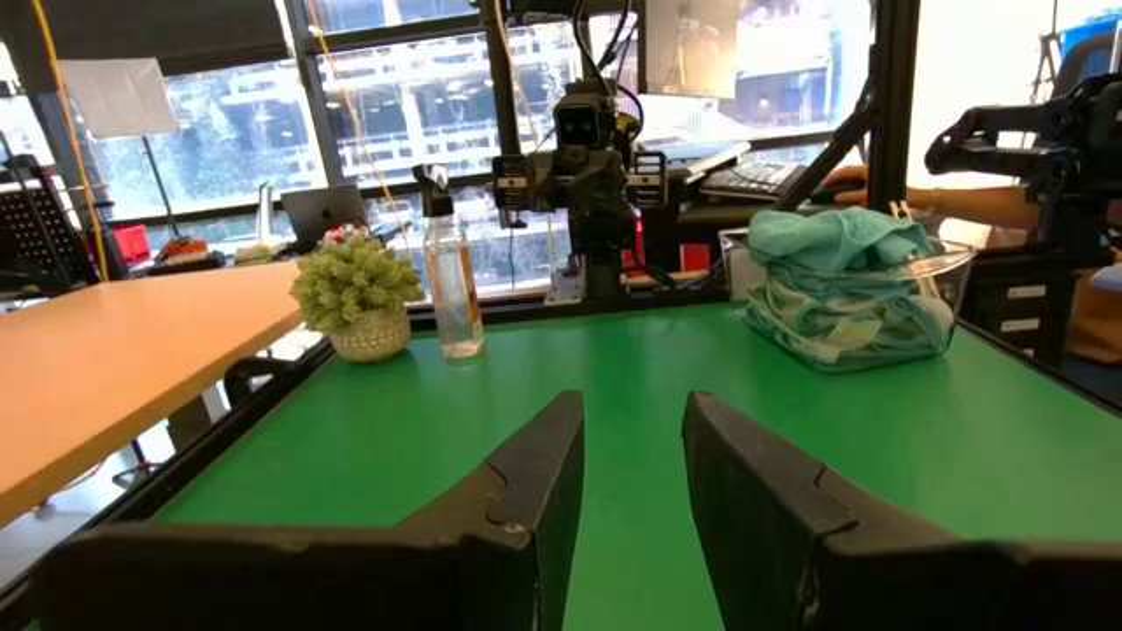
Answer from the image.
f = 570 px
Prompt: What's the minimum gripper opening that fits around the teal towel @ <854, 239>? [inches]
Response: 2.0 in

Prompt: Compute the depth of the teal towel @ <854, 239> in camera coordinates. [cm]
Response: 48.4 cm

